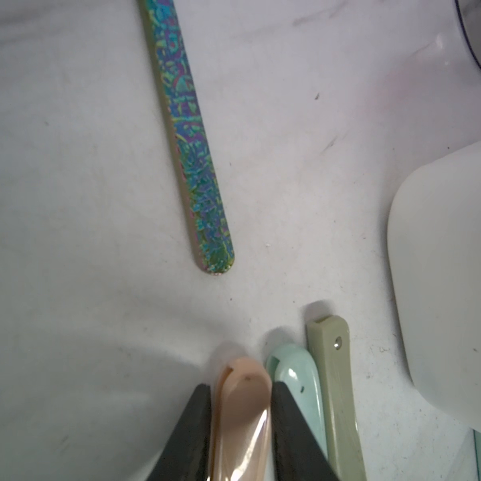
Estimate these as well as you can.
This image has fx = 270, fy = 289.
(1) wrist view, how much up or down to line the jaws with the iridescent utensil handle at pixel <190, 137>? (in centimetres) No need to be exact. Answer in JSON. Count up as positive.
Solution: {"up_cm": 8}
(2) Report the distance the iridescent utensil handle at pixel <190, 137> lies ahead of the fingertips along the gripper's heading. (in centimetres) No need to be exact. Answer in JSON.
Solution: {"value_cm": 3}
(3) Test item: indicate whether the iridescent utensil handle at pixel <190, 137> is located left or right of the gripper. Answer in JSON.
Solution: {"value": "left"}
